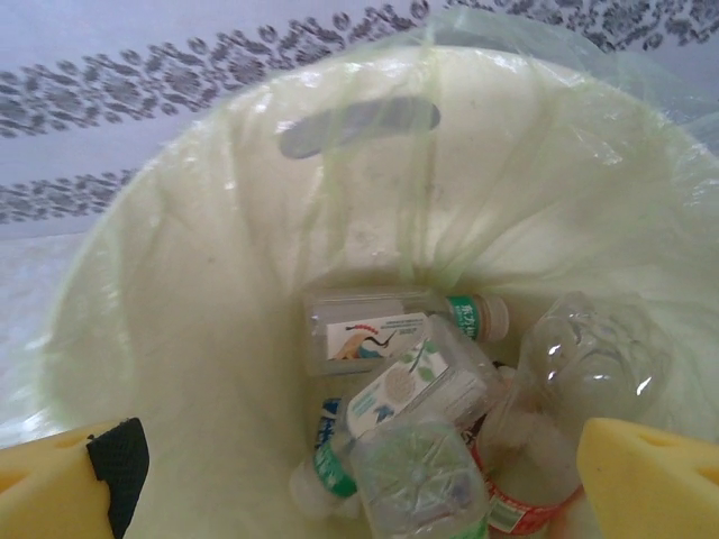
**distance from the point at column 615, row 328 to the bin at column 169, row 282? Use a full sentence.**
The actual distance between the point at column 615, row 328 and the bin at column 169, row 282 is close to 21.8 cm.

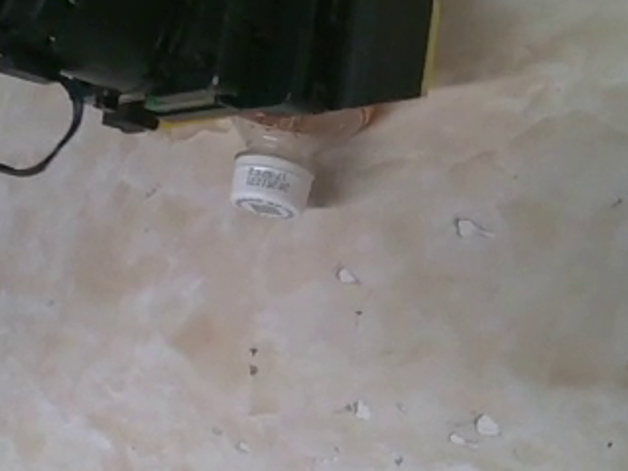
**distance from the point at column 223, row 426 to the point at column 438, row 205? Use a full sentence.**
The actual distance between the point at column 223, row 426 and the point at column 438, row 205 is close to 12.6 cm.

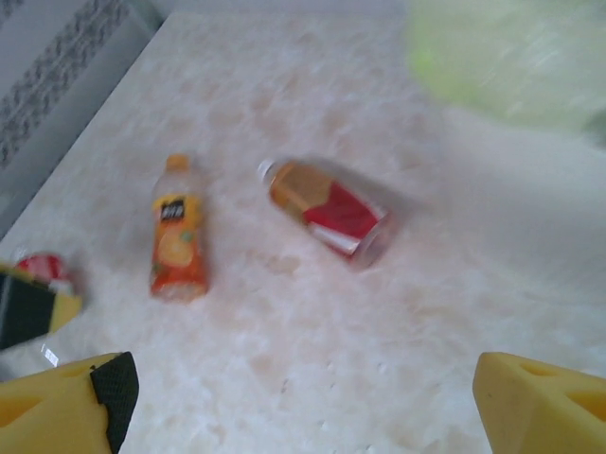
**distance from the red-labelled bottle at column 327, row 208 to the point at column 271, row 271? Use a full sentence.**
The actual distance between the red-labelled bottle at column 327, row 208 and the point at column 271, row 271 is close to 11.4 cm.

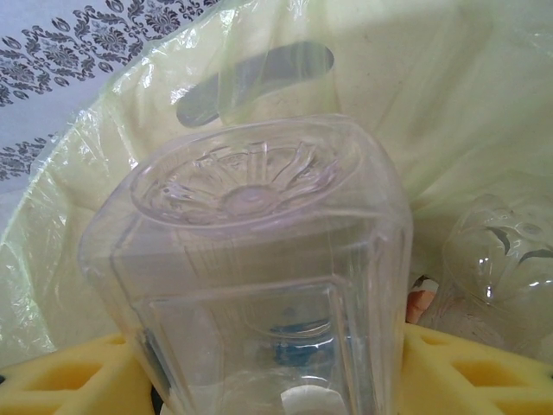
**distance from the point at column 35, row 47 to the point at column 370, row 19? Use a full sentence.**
The actual distance between the point at column 35, row 47 and the point at column 370, row 19 is close to 34.1 cm.

